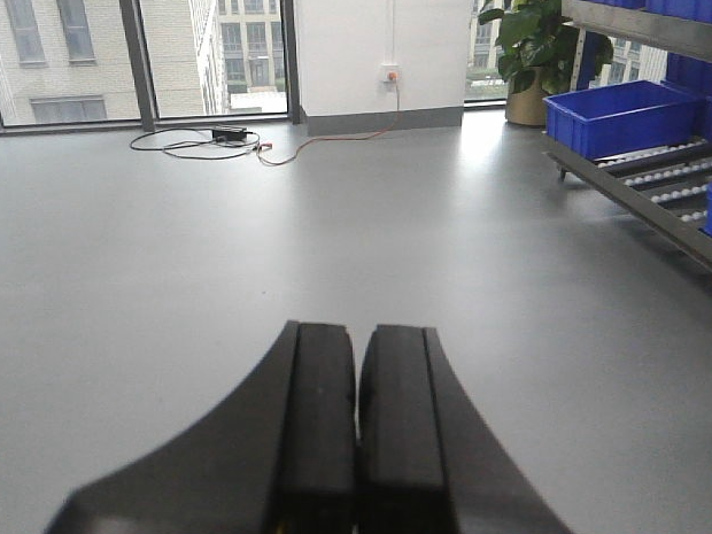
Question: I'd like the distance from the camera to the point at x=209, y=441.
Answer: Roughly 0.09 m.

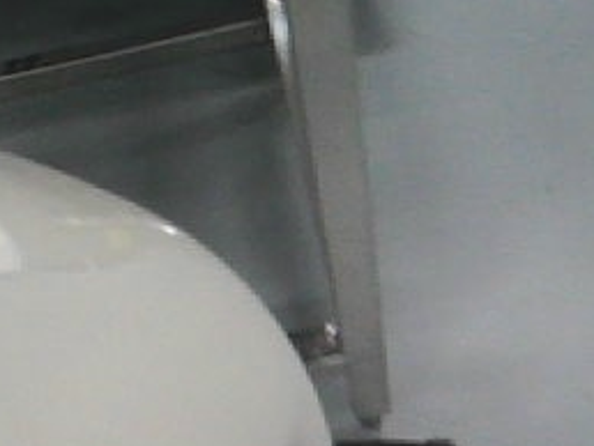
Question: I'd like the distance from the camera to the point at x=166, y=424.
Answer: Roughly 0.10 m.

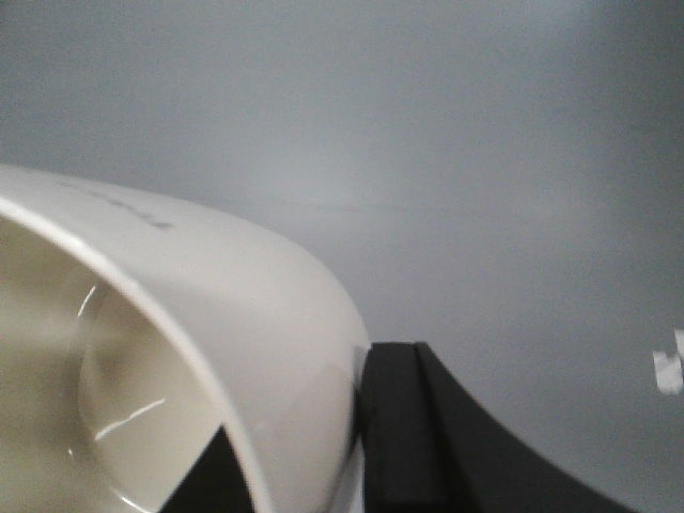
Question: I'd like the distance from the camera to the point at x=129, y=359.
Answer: Roughly 0.16 m.

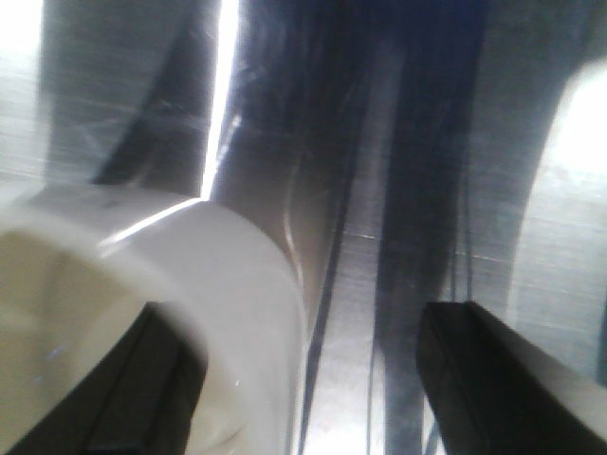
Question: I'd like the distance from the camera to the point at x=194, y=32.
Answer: Roughly 0.18 m.

